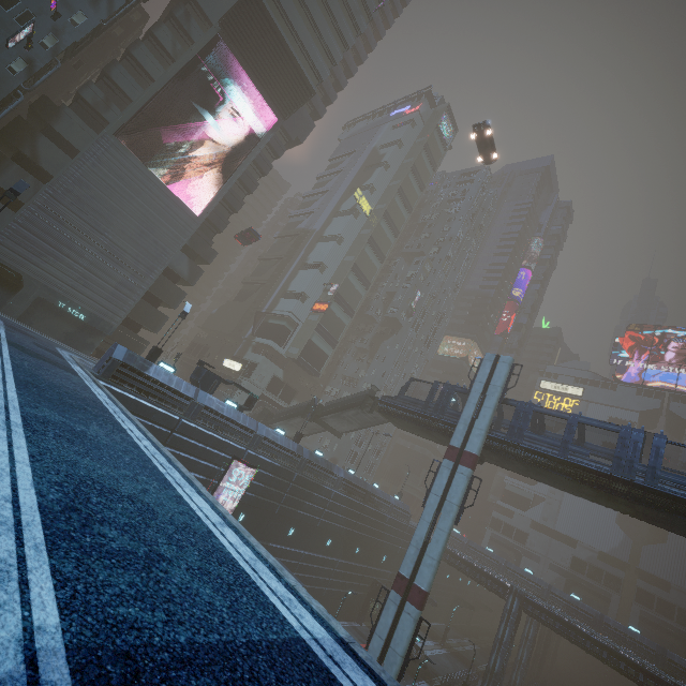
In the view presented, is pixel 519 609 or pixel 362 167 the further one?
pixel 362 167

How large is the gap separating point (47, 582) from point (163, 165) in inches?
2158

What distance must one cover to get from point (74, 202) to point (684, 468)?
10146 cm

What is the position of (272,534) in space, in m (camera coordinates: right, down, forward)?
(-6.02, 16.41, 29.42)

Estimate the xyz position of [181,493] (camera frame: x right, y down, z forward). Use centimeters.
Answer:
(-334, 312, 711)

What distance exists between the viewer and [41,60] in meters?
24.4

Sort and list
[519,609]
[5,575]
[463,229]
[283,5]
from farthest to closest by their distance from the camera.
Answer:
[463,229] → [519,609] → [283,5] → [5,575]

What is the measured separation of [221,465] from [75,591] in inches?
935

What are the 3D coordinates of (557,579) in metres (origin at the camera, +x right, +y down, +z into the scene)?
(42.18, 46.38, 67.31)

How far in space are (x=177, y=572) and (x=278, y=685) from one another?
173cm

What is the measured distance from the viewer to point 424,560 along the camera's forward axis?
72.0 feet

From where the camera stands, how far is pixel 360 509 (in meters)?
37.6

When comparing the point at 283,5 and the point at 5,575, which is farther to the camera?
the point at 283,5

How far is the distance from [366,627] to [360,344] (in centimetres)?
4401

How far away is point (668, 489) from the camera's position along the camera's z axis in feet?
61.1

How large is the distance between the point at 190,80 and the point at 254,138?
34.4 feet

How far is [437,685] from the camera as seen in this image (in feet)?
111

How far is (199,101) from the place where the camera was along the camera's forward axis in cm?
4594

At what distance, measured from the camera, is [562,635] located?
35688 mm

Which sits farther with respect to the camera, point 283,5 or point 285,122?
point 285,122

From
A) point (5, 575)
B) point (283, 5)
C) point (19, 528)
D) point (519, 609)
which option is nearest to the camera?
point (5, 575)

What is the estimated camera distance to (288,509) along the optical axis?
30062mm

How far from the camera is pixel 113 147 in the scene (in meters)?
26.8
